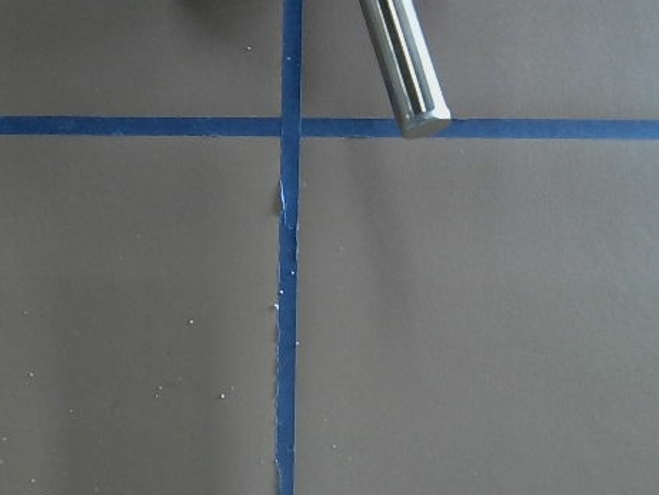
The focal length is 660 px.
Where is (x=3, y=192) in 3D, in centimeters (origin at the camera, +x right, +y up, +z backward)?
(-17.7, 3.0, -34.8)

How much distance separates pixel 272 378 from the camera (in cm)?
35.3

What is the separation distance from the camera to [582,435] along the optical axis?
1.177 feet

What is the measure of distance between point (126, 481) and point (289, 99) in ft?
0.737

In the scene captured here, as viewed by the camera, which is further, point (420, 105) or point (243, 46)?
point (243, 46)

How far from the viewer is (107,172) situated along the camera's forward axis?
350 millimetres

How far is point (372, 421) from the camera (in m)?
0.355

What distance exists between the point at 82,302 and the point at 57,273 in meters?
0.020

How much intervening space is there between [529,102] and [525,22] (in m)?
0.042

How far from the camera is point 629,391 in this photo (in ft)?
1.180

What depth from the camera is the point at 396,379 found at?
35.5 cm

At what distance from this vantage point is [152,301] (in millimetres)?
351

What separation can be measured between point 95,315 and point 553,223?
9.86 inches

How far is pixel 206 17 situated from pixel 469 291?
20.3 centimetres

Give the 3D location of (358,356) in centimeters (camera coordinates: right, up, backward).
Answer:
(1.5, -5.9, -35.4)

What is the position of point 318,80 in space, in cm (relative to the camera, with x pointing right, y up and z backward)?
(-0.6, 8.9, -35.4)

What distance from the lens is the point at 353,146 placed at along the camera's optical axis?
0.354 m

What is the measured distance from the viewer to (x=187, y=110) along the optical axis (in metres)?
0.351

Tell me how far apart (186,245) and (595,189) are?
21.9 centimetres

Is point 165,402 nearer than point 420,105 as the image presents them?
No

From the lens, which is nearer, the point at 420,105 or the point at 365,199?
the point at 420,105
